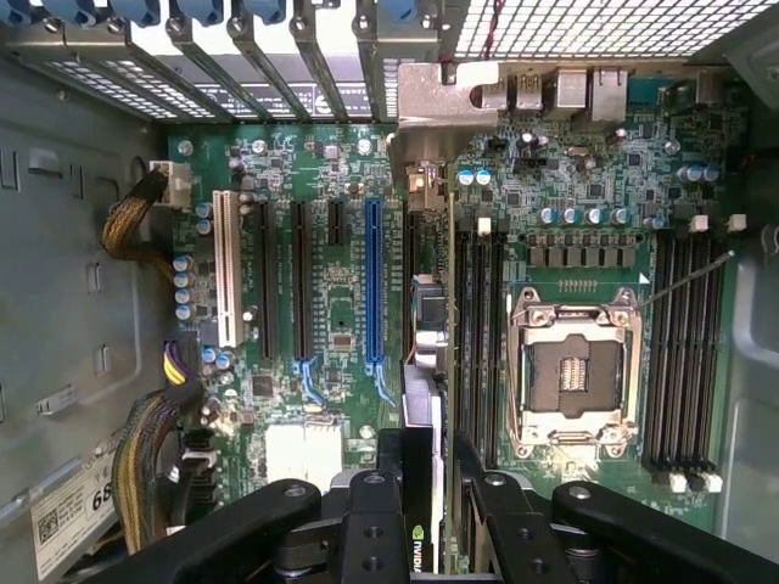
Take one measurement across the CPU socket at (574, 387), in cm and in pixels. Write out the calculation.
Real size ≈ 8.3 cm
Opposite edges: (574, 304), (574, 444)
Apparent size = 444 − 304 = 140 px
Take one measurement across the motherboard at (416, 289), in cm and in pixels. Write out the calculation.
Real size ≈ 30.9 cm
Opposite edges: (176, 275), (725, 307)
Apparent size = √((725 − 176)² + (307 − 275)²) = 550 px
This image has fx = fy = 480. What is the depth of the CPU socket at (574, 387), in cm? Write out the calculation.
Depth = focal length × real size ÷ apparent size = 480 × 8.3 ÷ 140 = 28.5 cm
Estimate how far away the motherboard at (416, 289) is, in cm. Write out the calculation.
Depth = focal length × real size ÷ apparent size = 480 × 30.9 ÷ 550 = 27.0 cm
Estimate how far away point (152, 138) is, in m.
0.26
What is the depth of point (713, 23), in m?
0.19
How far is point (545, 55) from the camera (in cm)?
21.8
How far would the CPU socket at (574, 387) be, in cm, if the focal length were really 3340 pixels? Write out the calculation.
Depth = focal length × real size ÷ apparent size = 3340 × 8.3 ÷ 140 = 198.0 cm
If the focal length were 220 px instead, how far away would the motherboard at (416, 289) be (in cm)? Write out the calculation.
Depth = focal length × real size ÷ apparent size = 220 × 30.9 ÷ 550 = 12.4 cm
